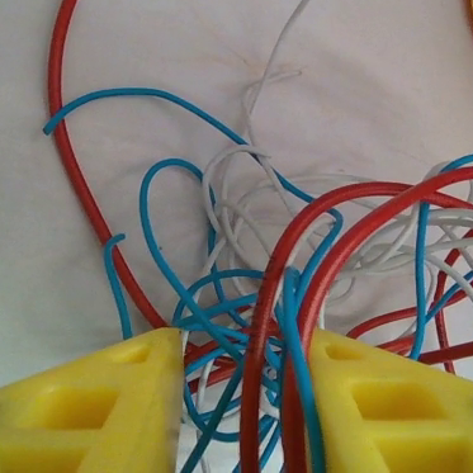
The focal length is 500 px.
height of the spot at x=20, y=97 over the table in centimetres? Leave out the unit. 0.0
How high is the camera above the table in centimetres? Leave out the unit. 12.7
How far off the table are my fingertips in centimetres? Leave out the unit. 4.6
